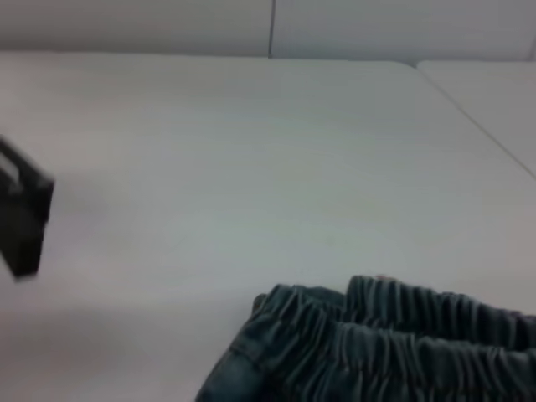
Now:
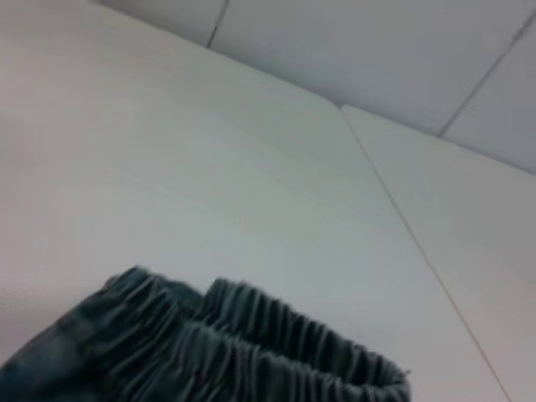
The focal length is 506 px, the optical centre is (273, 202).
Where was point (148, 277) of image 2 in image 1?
[292, 292]
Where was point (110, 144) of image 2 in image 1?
[216, 178]
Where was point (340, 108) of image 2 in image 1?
[415, 66]
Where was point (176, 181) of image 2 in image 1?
[282, 194]
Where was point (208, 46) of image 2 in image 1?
[270, 54]
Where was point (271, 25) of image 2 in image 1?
[323, 12]
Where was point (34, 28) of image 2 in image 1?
[120, 95]
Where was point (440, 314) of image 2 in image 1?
out of view
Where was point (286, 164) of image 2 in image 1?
[379, 143]
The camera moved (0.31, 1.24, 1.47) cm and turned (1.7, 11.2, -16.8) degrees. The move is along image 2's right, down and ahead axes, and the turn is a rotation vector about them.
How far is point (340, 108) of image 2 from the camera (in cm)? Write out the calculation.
Match in image 1: (415, 66)
Lens distortion: small
With the camera's turn undone = (415, 66) rotated by (-1.7, -11.2, 16.8) degrees = (343, 117)
Shift in y = 117 - 108 = 9 px, too small to triangulate
Depth ~ 73.9 cm
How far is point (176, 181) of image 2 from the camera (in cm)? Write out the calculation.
Match in image 1: (282, 194)
Lens distortion: small
With the camera's turn undone = (282, 194) rotated by (-1.7, -11.2, 16.8) degrees = (183, 197)
Shift in y = 197 - 181 = 16 px
Pixels from centre = 197 - 202 = -5 px
Depth = (focal length * move down - pixels from centre * move ahead) / shift = (506 * 1.24 - (-5) * 1.47) / 16 = (627.44 - (-7.35)) / 16 = 634.79 / 16 = 39.7 cm
